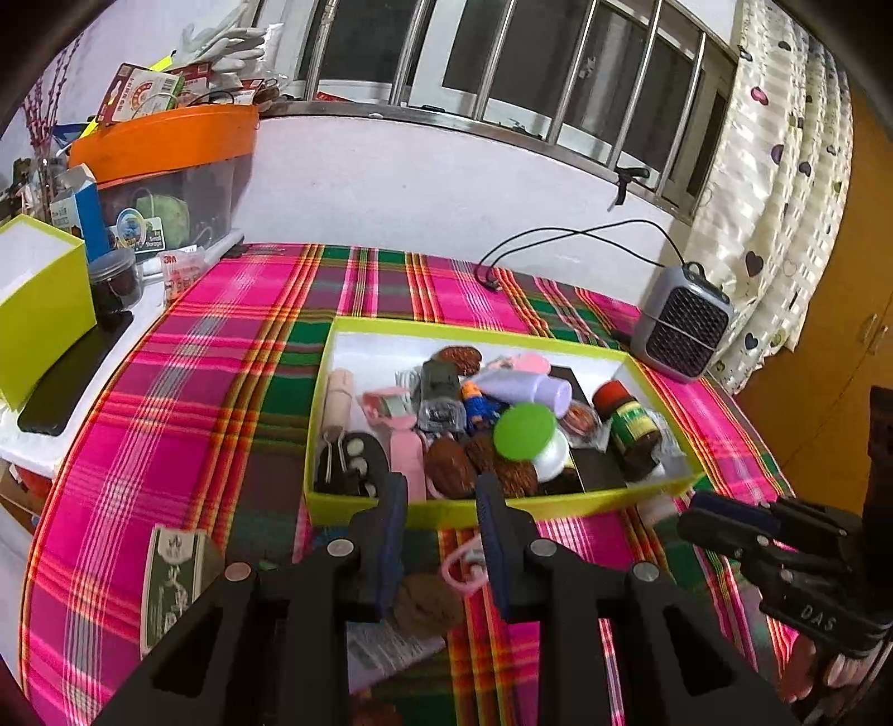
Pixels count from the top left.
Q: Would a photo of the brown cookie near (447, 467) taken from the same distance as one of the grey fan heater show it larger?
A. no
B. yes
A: A
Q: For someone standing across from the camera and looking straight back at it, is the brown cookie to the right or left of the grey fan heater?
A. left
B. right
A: B
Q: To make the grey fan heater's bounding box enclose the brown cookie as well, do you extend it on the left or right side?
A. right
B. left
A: B
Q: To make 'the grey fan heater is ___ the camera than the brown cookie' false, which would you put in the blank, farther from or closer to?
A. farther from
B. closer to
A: B
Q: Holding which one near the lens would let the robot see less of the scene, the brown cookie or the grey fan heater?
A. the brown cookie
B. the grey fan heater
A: B
